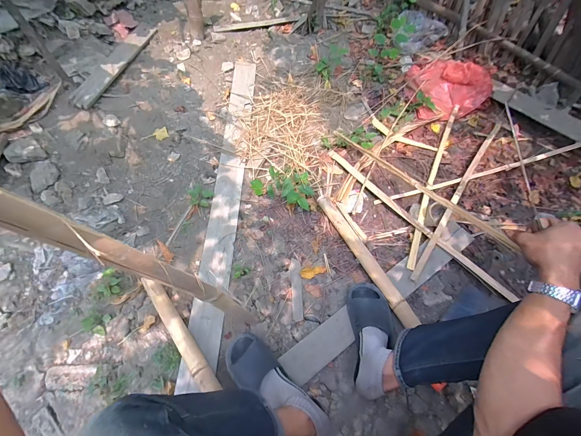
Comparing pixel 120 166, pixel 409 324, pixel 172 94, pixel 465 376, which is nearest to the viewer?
pixel 465 376

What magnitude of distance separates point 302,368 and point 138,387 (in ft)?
1.524

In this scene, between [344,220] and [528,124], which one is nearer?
[344,220]

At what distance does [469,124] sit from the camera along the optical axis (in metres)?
1.217

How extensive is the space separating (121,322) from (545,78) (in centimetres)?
189.9

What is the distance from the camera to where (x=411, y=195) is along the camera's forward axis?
1064mm

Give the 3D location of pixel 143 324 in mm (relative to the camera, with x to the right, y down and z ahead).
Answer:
(-459, 331, 857)

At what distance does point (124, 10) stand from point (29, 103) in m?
0.635

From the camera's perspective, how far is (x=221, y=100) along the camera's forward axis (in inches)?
51.51

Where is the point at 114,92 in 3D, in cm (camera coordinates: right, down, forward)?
(-78.5, -55.7, 122.4)

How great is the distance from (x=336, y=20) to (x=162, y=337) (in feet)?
5.795

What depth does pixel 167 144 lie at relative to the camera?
3.938 ft

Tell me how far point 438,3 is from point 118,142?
1.679 meters

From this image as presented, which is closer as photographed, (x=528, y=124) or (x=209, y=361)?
(x=209, y=361)

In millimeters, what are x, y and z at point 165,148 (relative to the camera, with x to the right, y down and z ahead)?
(-544, -303, 1194)

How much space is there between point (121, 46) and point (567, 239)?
1.726 meters

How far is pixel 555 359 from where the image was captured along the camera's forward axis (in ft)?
1.220

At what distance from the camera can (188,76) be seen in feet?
4.375

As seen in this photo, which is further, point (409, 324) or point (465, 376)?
point (409, 324)

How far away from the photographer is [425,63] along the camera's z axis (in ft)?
4.517

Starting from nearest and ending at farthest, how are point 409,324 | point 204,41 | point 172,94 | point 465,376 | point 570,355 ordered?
point 570,355
point 465,376
point 409,324
point 172,94
point 204,41

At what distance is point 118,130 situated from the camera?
117.5cm

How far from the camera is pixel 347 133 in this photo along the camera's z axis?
1214 millimetres
